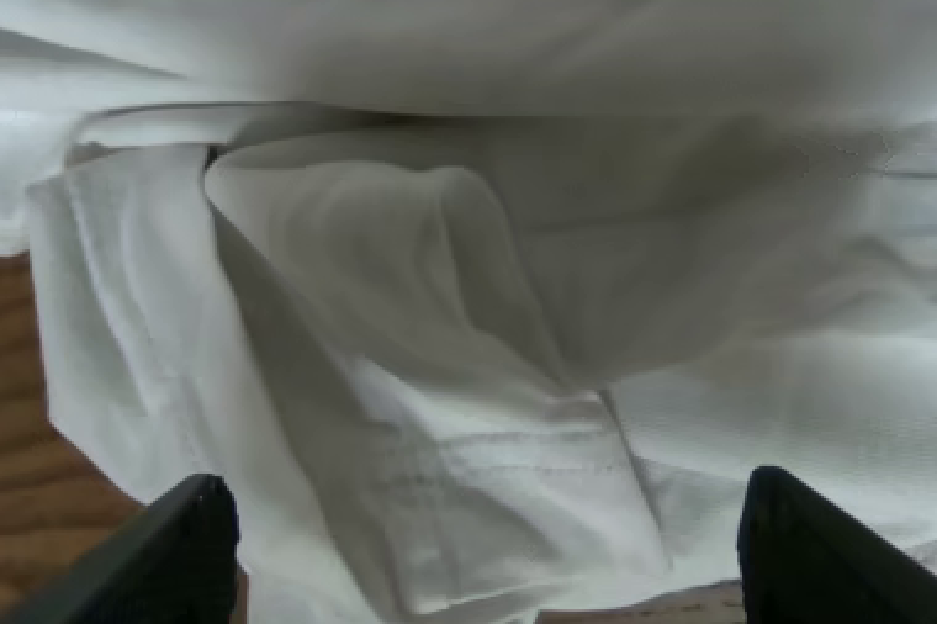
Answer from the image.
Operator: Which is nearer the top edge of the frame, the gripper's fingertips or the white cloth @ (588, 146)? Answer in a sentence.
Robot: The white cloth @ (588, 146) is nearer the top of the frame than the gripper's fingertips.
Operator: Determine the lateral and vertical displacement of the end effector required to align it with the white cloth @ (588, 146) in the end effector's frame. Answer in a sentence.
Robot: Move 2.0 cm right and 2.8 cm up to align with the white cloth @ (588, 146).
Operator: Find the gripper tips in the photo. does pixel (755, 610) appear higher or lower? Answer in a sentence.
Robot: Pixel (755, 610) is lower in the photo.
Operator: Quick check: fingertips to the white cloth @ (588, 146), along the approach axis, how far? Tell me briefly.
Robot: Approx. 5.0 cm.
